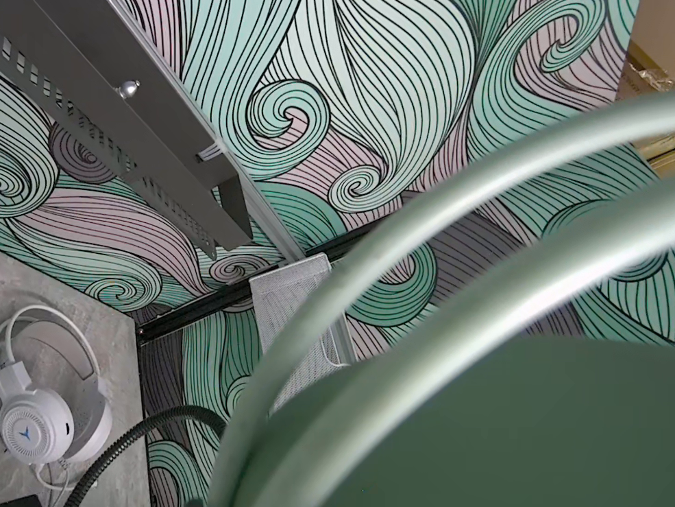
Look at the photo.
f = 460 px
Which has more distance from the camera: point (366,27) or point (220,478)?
Point (366,27) is further away.

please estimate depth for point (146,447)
Point (146,447) sits about 854 millimetres away.

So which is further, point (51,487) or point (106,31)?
Point (51,487) is farther.

